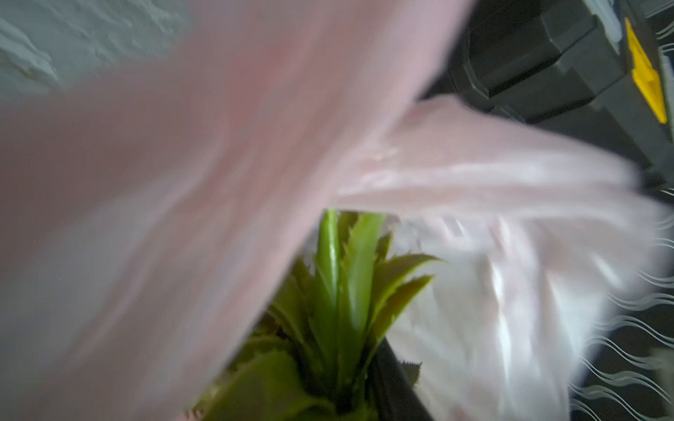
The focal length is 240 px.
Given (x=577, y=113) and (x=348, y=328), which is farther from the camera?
(x=577, y=113)

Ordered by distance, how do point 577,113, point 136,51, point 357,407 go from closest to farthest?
point 357,407
point 136,51
point 577,113

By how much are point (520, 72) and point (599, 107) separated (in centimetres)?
9.5

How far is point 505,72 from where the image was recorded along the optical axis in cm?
20.3

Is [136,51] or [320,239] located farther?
[136,51]

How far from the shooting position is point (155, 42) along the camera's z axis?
0.193 m

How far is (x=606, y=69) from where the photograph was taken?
0.653 ft

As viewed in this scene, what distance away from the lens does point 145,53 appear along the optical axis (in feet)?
0.621

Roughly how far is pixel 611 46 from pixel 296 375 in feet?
1.015

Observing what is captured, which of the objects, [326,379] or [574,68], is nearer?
[326,379]

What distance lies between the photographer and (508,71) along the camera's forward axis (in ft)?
0.663

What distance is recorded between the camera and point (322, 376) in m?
0.066

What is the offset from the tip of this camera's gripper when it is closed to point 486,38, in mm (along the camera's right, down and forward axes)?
(134, -181, 108)

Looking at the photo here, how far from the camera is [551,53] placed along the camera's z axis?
0.183 m

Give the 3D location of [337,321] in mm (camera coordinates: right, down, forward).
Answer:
(1, 33, 68)

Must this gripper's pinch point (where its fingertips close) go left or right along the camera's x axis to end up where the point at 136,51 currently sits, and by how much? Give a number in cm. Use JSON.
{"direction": "left", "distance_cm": 15.5}

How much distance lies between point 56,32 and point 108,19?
33mm

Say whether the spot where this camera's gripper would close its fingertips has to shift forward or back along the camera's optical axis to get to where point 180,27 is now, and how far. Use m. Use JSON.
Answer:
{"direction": "forward", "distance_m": 0.108}

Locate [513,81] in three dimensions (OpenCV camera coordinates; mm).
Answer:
(160, -97, 207)

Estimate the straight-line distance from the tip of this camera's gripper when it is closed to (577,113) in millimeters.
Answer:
302

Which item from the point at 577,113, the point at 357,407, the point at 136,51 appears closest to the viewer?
the point at 357,407

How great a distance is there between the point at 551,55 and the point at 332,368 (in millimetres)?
257

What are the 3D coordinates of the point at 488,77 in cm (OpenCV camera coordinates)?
(14.0, -10.2, 21.0)

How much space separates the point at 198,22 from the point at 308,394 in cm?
26.9

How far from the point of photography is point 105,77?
174 mm

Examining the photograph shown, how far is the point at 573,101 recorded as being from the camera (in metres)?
0.221

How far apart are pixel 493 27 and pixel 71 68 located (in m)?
0.329
